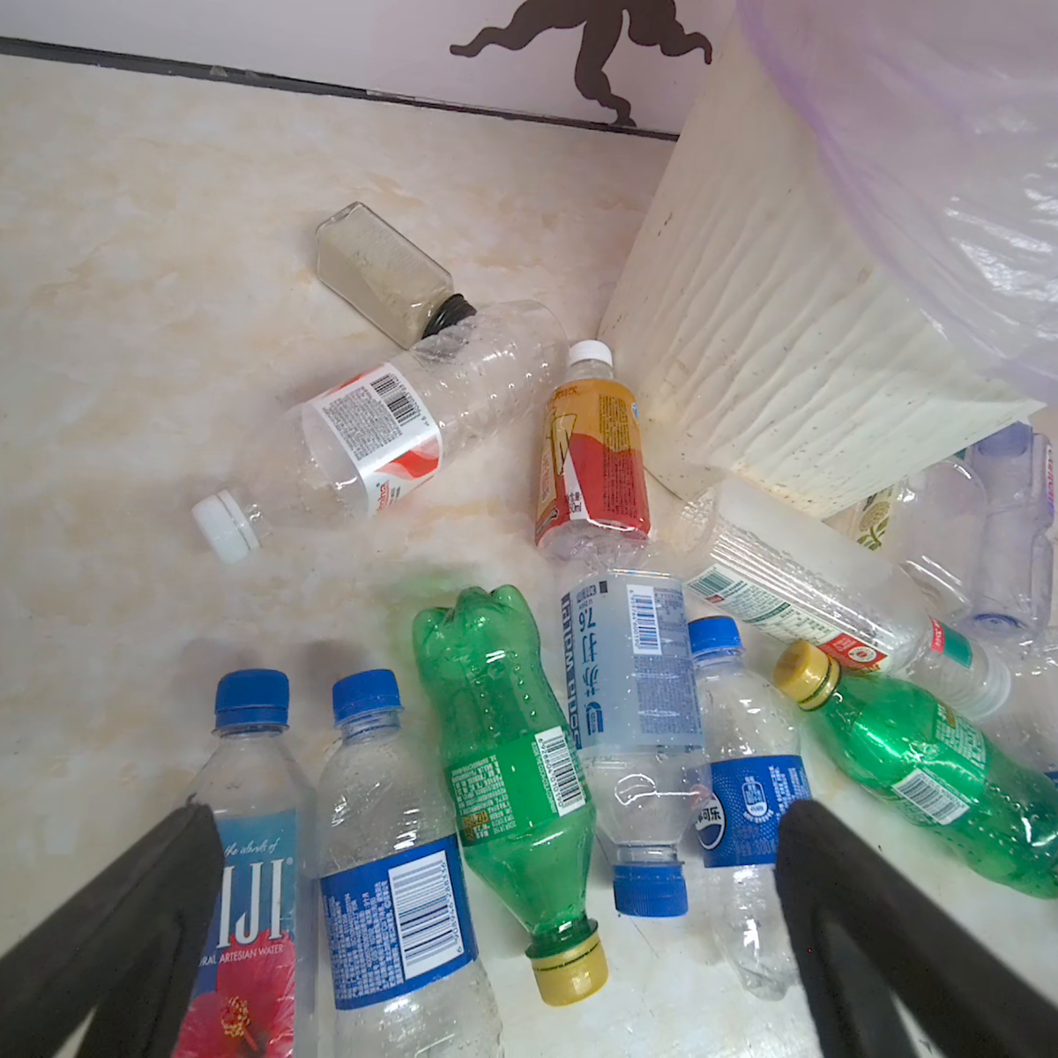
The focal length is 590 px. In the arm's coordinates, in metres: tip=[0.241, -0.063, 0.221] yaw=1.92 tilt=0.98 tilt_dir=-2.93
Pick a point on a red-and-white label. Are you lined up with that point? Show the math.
Red-and-white label: pixel (373, 413)
Going straight down, the gripper lands at: (408, 846)
Gap right in the image ≈ -0.031 m
Gap up in the image ≈ 0.179 m
Image right, in the arm's axes = (cos(yaw), sin(yaw)) = (cos(1.92), sin(1.92)) = (-0.342, 0.940)
Image up, in the arm's axes = (-sin(yaw), cos(yaw)) = (-0.940, -0.342)
Move = gap right × image right + gap up × image up = -0.031 × (-0.342, 0.940) + 0.179 × (-0.940, -0.342) = (-0.158, -0.090) m
Goal = tip + move = (0.241, -0.063) + (-0.158, -0.090) = (0.083, -0.153) m
Distance to move = √((-0.158)² + (-0.090)²) = 0.182 m
Lined up (within 0.02 m)? 0.182 ≥ 0.02, so no
